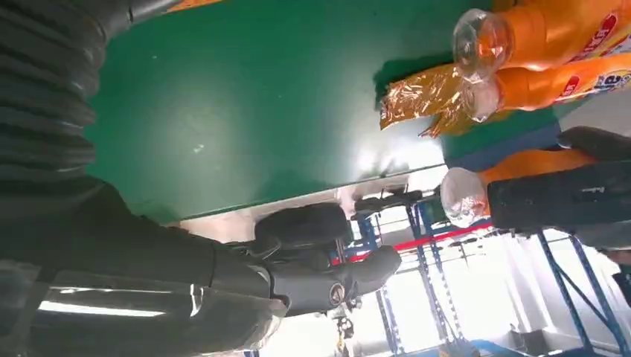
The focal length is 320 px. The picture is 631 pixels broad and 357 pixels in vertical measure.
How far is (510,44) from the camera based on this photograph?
0.874 ft

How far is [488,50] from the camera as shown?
0.887 ft

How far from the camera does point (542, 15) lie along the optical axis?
26.2 centimetres

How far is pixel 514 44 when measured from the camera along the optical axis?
267mm

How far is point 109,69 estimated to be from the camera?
267mm

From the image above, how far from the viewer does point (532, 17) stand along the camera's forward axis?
10.32 inches

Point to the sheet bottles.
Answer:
[551,82]

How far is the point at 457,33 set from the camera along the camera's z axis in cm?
29.5
